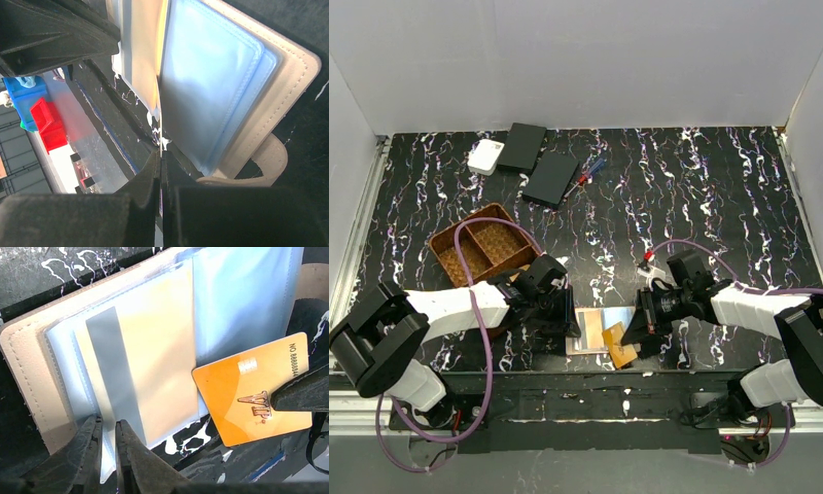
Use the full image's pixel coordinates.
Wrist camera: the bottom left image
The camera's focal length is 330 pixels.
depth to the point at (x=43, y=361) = 11.5 cm.
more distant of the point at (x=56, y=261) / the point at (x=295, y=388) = The point at (x=295, y=388).
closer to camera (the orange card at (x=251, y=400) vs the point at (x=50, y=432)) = The point at (x=50, y=432).
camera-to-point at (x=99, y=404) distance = 14.0 cm.
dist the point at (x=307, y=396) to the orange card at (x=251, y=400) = 2.7 cm.
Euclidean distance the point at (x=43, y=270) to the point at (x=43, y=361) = 3.2 cm.
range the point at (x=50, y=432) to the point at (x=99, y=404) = 2.4 cm.
